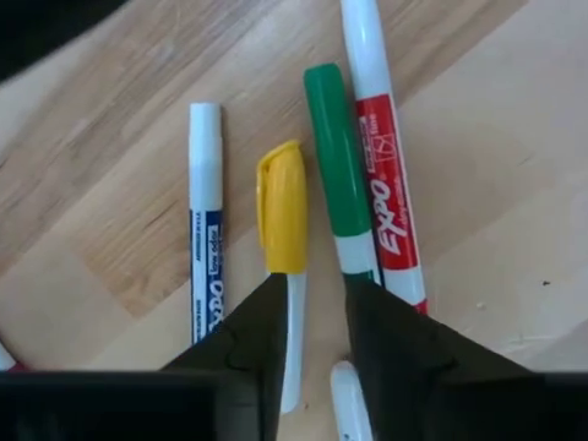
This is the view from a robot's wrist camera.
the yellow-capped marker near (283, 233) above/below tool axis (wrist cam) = 0.6 inches up.
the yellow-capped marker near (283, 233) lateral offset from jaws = 0.4 inches to the left.
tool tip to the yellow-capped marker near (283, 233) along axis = 0.4 inches.
